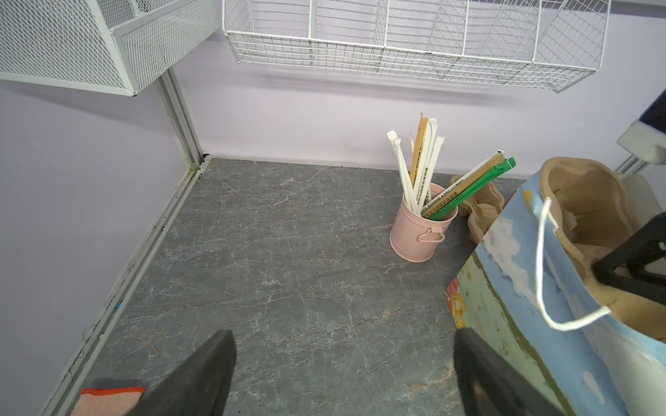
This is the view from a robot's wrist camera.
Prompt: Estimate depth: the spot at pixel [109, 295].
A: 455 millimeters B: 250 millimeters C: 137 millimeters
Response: A

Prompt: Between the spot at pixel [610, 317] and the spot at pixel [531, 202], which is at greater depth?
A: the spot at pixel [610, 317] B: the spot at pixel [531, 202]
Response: B

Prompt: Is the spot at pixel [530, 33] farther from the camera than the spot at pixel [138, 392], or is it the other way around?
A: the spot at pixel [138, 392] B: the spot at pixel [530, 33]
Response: B

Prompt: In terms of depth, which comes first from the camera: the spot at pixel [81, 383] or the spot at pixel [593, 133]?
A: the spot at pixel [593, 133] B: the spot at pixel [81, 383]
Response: B

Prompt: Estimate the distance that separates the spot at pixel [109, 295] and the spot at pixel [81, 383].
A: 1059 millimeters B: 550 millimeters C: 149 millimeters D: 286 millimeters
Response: C

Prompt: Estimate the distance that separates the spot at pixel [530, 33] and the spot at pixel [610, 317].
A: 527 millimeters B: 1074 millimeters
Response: A

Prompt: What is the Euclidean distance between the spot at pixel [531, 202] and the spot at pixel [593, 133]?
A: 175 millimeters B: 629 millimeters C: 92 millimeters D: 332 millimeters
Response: B

